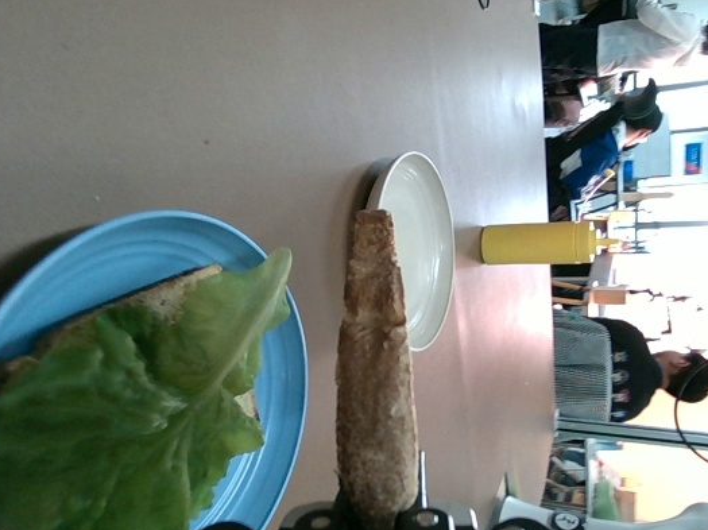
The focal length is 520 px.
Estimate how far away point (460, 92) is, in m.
0.763
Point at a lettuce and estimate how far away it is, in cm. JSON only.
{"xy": [134, 453], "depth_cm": 22.5}
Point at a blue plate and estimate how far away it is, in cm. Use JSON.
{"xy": [134, 251], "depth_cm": 25.7}
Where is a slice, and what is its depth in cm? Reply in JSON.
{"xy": [376, 385], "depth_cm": 12.2}
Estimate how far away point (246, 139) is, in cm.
34.5
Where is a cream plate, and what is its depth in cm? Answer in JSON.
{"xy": [422, 244], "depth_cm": 60.7}
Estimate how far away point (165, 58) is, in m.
0.285
